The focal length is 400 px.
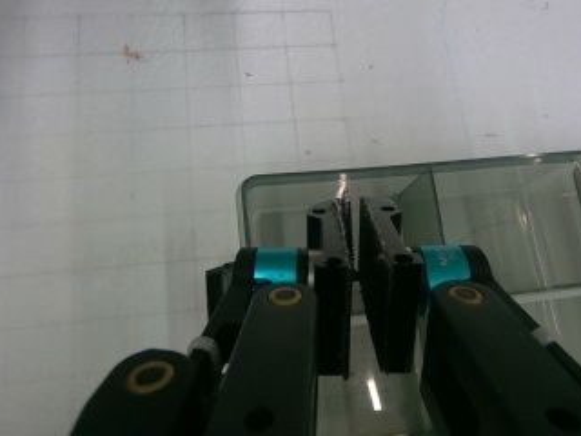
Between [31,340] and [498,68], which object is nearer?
[31,340]

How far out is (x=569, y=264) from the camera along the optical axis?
16.8 centimetres

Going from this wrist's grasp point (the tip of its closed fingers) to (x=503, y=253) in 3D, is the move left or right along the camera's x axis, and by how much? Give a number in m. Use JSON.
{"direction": "right", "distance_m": 0.080}

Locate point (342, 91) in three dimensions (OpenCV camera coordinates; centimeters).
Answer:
(2.5, -6.0, 18.6)

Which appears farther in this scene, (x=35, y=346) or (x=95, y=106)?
(x=95, y=106)

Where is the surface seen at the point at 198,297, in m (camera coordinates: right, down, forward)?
(-0.037, 0.032, 0.160)

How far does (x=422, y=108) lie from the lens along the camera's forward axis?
7.31 inches

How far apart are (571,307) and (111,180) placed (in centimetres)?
20.4

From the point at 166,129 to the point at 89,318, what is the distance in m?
0.084

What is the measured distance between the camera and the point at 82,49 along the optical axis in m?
0.185

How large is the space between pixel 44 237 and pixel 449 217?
0.170 m

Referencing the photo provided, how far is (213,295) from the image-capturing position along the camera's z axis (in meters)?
0.142

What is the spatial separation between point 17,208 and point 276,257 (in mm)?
142

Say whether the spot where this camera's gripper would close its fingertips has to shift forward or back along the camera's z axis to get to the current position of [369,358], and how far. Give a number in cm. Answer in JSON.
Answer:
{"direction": "forward", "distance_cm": 4.5}

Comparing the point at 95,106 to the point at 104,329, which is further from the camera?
the point at 95,106

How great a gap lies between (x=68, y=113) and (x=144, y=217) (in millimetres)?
60

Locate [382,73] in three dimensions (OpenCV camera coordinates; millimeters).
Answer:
(45, -70, 189)

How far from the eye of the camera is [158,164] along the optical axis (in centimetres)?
17.3

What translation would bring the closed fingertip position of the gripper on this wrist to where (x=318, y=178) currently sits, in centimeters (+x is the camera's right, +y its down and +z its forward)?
(-0.5, -1.9, 1.9)

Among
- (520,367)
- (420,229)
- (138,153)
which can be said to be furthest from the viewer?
(138,153)

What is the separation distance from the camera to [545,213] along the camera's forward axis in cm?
17.3

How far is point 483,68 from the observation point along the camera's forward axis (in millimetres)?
193

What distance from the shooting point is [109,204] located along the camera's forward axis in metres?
0.168

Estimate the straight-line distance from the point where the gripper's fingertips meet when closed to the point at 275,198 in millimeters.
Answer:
43

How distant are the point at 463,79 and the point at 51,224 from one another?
7.81 inches

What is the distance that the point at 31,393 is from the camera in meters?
0.150

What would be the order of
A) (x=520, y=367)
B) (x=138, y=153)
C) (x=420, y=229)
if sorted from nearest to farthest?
(x=520, y=367)
(x=420, y=229)
(x=138, y=153)
